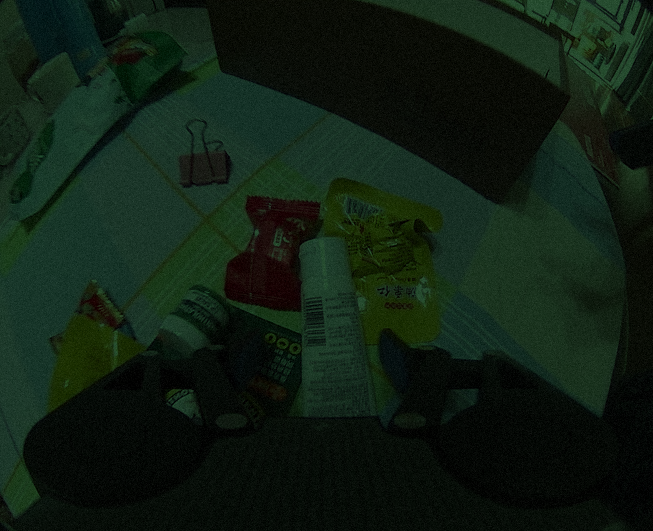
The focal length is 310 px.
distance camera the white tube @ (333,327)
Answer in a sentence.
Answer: That's 15.1 centimetres.
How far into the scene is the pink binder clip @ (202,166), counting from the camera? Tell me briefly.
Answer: 22.0 centimetres or so.
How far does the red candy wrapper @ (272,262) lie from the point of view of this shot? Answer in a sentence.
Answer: The camera is 17.4 centimetres from the red candy wrapper @ (272,262).
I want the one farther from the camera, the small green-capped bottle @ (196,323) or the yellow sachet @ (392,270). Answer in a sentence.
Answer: It's the yellow sachet.
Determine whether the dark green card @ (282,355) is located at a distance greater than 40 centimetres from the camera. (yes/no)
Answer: no
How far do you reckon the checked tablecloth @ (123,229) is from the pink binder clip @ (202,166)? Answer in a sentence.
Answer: They're about 8.4 centimetres apart.
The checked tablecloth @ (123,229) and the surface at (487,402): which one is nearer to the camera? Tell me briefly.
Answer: Looks like the surface at (487,402).
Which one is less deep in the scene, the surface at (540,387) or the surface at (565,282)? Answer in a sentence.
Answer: The surface at (540,387) is in front.
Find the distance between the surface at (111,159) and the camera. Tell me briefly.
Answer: 24.5 centimetres, roughly.
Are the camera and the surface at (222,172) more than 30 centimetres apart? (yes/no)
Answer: no
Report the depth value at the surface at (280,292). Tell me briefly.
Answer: Estimated at 17.6 centimetres.
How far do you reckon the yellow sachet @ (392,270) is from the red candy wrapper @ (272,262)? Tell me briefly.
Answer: Roughly 7.3 centimetres in a straight line.
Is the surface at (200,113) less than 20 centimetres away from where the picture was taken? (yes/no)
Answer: no
